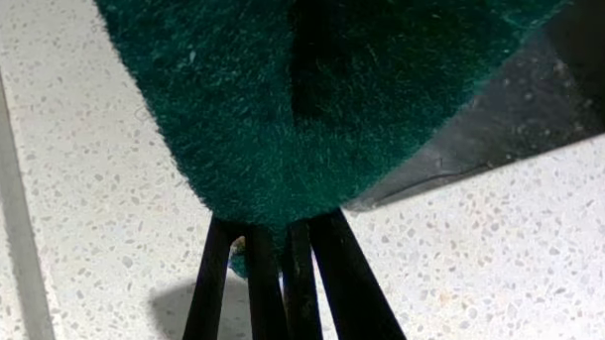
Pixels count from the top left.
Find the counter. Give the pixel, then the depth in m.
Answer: x=101, y=217, 0.333 m
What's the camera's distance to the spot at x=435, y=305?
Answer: ~0.321 m
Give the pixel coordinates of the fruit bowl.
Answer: This image doesn't seem to have a fruit bowl in it.
